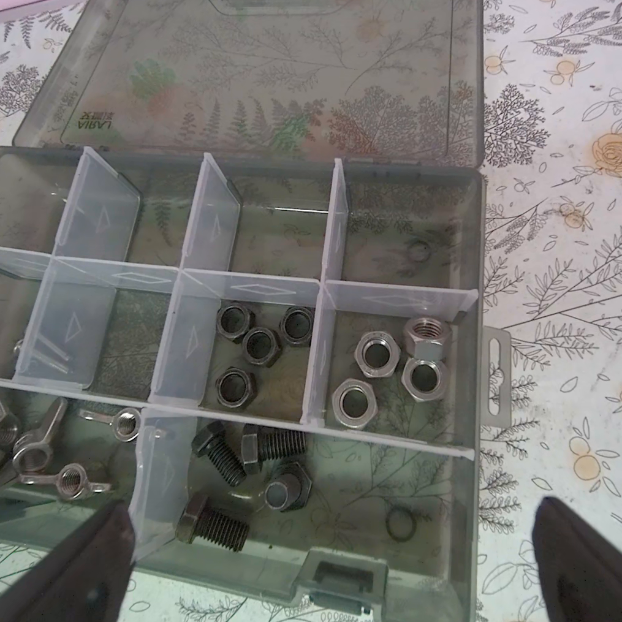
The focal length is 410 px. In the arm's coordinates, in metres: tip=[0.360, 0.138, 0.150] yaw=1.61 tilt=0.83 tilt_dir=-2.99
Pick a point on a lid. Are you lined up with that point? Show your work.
Lid: at (301, 52)
Going straight down, the gripper lands at: (366, 487)
Offset right in the image ~ -0.044 m
Offset up in the image ~ 0.282 m
Image right, in the arm's axes = (cos(yaw), sin(yaw)) = (cos(1.61), sin(1.61)) = (-0.039, 0.999)
Image up, in the arm's axes = (-sin(yaw), cos(yaw)) = (-0.999, -0.039)
Move = offset right * image right + offset up * image up = -0.044 * (-0.039, 0.999) + 0.282 * (-0.999, -0.039) = (-0.280, -0.055) m
Goal = tip + move = (0.360, 0.138) + (-0.280, -0.055) = (0.080, 0.083) m
Length of the move = sqrt((-0.280)**2 + (-0.055)**2) = 0.285 m
Lined up (within 0.02 m)? 0.285 >= 0.02, so no
